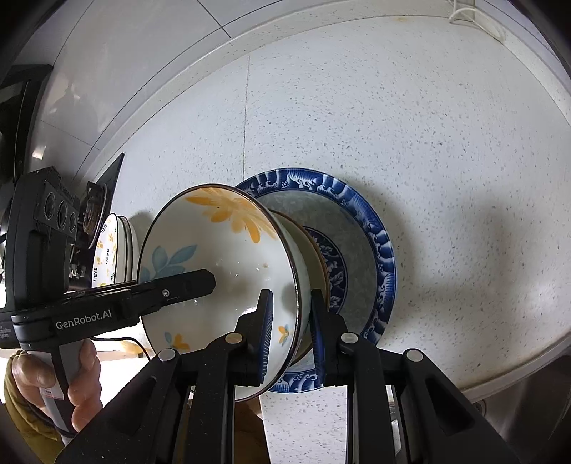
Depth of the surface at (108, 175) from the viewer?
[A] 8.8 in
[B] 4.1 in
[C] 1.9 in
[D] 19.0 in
D
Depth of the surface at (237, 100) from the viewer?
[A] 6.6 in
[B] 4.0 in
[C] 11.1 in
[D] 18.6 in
C
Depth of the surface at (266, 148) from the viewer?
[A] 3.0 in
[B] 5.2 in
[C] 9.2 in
C
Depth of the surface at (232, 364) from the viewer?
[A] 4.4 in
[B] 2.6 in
B
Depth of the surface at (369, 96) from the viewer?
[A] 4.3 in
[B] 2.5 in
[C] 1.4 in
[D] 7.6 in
D
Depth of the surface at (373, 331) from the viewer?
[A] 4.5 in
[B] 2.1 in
A
